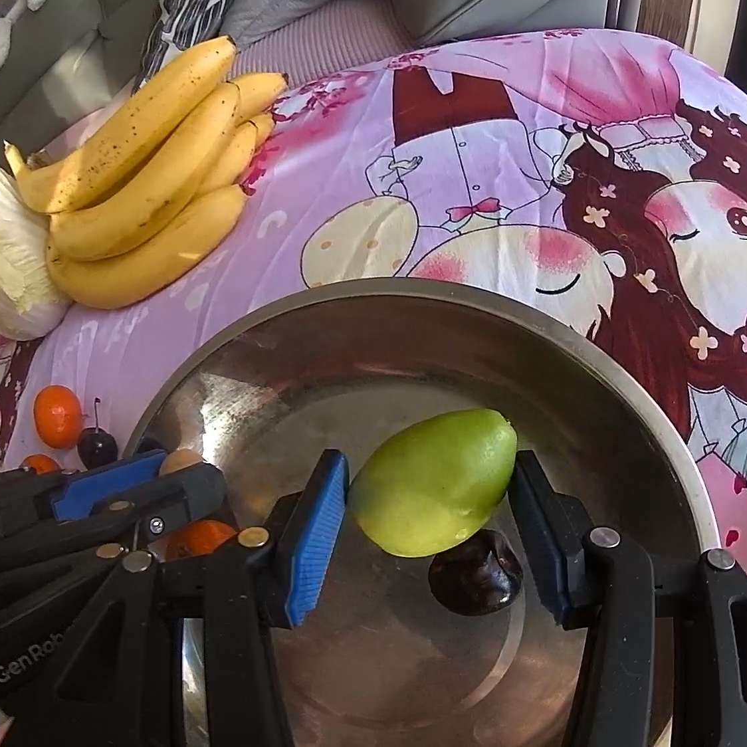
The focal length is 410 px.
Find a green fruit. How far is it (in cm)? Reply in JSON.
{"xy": [432, 484], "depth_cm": 10.1}
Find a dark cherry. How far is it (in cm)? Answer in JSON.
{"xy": [476, 577], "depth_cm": 11.0}
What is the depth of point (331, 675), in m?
0.119
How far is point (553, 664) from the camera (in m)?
0.107
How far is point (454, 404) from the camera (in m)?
0.154
